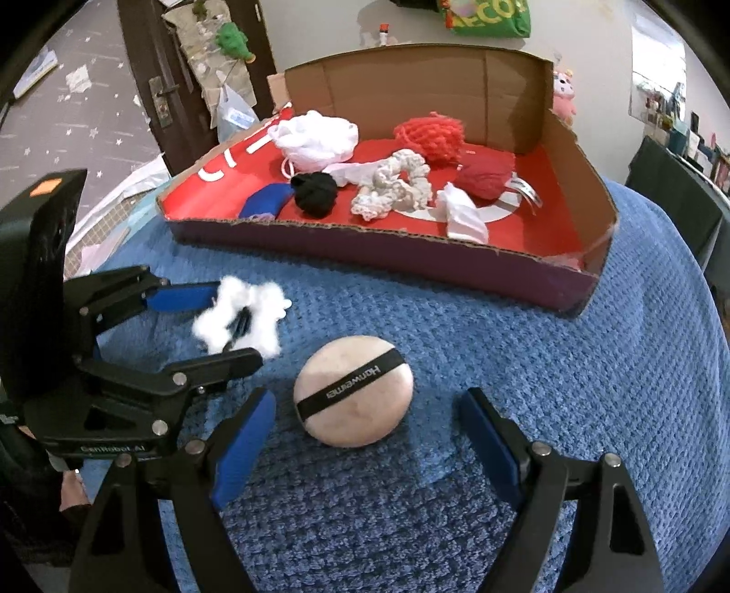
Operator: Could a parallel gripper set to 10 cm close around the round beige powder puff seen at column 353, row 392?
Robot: Yes.
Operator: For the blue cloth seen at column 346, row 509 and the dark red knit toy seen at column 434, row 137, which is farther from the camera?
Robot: dark red knit toy
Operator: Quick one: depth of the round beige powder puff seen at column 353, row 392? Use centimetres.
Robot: 12
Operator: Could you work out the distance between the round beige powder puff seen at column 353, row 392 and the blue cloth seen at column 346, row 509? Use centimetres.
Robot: 5
